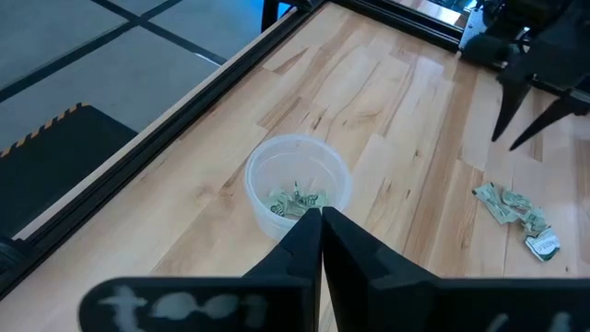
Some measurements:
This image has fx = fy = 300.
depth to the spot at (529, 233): 39.3 cm
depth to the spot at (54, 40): 176.9 cm
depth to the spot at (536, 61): 30.2 cm
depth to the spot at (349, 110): 48.5 cm
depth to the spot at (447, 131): 49.0 cm
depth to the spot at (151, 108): 156.6 cm
